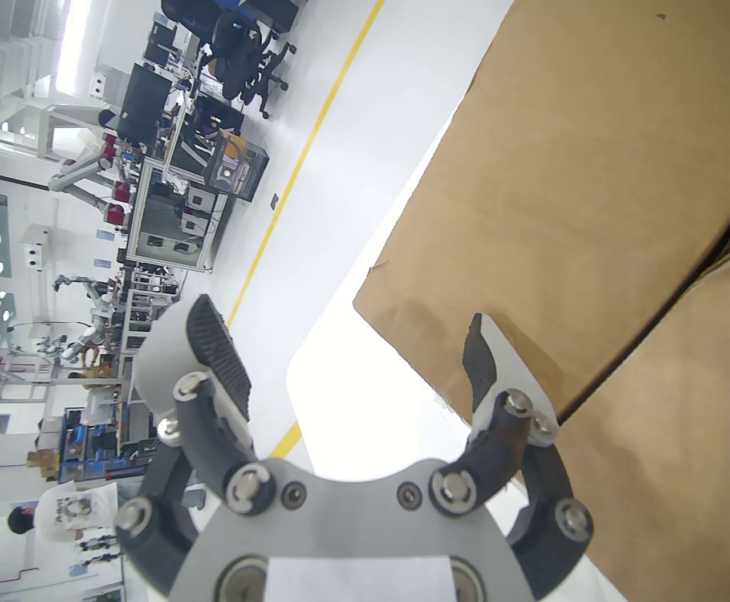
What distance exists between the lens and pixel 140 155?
249.6cm

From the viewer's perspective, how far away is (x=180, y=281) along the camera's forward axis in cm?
457.8

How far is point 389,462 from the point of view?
346 millimetres

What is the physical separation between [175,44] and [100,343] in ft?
13.871

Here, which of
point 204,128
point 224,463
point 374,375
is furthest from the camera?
point 204,128

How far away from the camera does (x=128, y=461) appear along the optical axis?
4080mm

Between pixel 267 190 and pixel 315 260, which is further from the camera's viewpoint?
pixel 267 190

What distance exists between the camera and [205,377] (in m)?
0.079

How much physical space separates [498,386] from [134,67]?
3592 mm

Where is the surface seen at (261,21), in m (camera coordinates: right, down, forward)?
(-0.924, -2.843, 2.513)

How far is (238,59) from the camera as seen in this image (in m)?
2.308

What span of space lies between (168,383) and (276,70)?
3.541 metres

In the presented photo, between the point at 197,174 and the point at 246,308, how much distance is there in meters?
1.469

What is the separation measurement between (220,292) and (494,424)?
3.260 meters

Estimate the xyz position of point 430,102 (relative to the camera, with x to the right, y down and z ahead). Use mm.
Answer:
(336, -889, 1151)

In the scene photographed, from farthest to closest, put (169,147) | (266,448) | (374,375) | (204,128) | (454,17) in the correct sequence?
(204,128) → (169,147) → (266,448) → (454,17) → (374,375)

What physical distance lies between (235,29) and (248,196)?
4.644ft

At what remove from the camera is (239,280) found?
2582mm

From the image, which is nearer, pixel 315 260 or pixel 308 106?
pixel 315 260

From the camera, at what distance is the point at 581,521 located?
5.8 centimetres

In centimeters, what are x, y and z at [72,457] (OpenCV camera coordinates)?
(-439.4, 236.3, 384.9)

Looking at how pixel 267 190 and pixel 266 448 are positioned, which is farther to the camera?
pixel 267 190

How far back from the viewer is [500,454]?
6.8 centimetres
